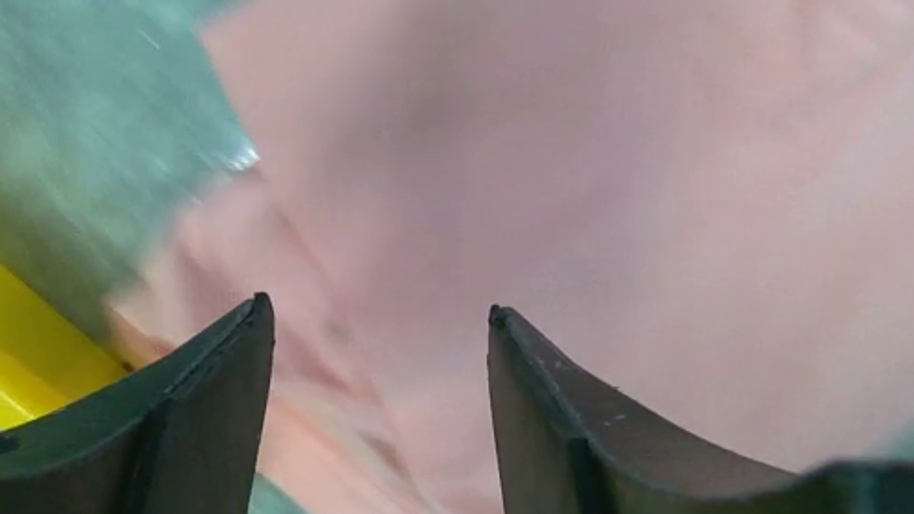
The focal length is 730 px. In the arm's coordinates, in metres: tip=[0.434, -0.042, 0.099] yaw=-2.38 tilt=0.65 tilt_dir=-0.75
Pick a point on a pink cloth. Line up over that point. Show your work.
Pink cloth: pixel (646, 82)
Where the gripper would land: (404, 226)
Gap right in the image ≈ 0.073 m
Gap up in the image ≈ 0.046 m
Image right, in the arm's axes = (cos(yaw), sin(yaw)) = (cos(-2.38), sin(-2.38)) = (-0.724, -0.690)
Image up, in the arm's axes = (-sin(yaw), cos(yaw)) = (0.690, -0.724)
Move = gap right × image right + gap up × image up = 0.073 × (-0.724, -0.690) + 0.046 × (0.690, -0.724) = (-0.021, -0.084) m
New position = tip + move = (0.434, -0.042) + (-0.021, -0.084) = (0.413, -0.126) m
Distance to move = √((-0.021)² + (-0.084)²) = 0.087 m
Lined up before moving (within 0.02 m)? 0.087 ≥ 0.02, so no
